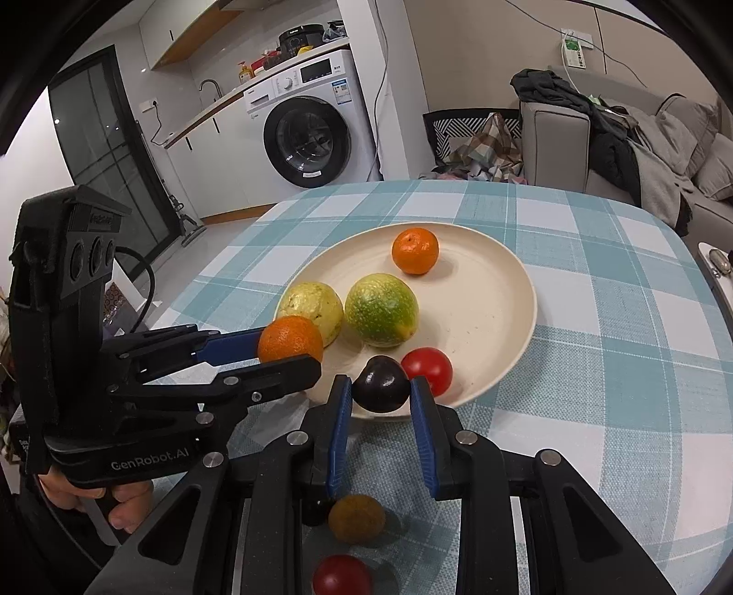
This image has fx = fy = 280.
Input: Would a gripper entering from the right border of the photo reach the cream plate @ [504, 293] sooner than one entering from the left border?
Output: yes
Input: When adding a border on one side to centre the cream plate @ [504, 293], which side is left without a border, right or left?
Output: left
